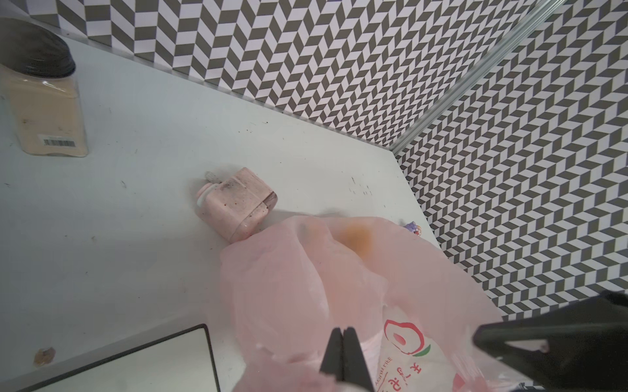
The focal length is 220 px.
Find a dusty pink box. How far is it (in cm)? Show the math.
Position in the image: (234, 203)
Edge pixels: (212, 227), (257, 176)
Size in the image = sqrt((257 - 212)**2 + (227 - 176)**2) = 68 px
Actual size ~ 8.7 cm
Distance from the camera = focal length * actual size / size in the image = 220 * 8.7 / 68 = 28.1 cm
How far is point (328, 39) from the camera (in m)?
0.448
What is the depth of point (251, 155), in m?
0.394
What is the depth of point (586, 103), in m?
0.528
